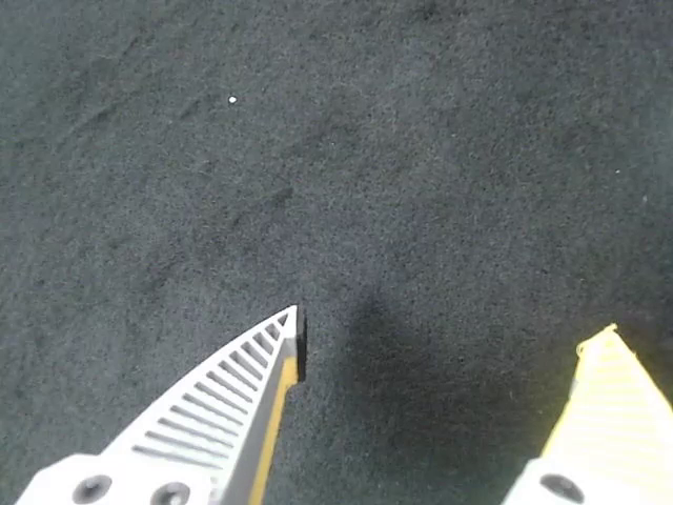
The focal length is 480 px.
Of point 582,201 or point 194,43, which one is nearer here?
point 582,201

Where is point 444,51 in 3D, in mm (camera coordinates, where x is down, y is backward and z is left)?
(-59, -145, -36)

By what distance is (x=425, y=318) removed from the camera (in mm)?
137

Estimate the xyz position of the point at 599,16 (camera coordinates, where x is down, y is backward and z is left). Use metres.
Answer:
(-0.066, -0.138, -0.079)

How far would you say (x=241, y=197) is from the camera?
15.2cm

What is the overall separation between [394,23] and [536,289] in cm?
9.0

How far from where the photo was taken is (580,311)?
130 mm

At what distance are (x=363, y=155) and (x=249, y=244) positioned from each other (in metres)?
0.045

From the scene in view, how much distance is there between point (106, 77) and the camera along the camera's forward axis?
16.6 centimetres

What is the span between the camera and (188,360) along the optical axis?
149 mm

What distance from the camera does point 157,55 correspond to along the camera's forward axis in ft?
0.535

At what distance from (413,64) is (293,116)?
4.0 centimetres

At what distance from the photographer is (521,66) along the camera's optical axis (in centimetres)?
14.0

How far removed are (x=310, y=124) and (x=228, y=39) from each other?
0.042 m

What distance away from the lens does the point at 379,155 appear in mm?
145

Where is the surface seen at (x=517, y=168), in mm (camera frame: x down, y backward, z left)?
(-22, -137, -55)

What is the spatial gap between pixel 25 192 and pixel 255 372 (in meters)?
0.119

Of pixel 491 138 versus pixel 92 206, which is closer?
pixel 491 138

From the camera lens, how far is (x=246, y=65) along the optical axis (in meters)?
0.157

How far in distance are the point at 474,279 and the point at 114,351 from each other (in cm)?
11.4
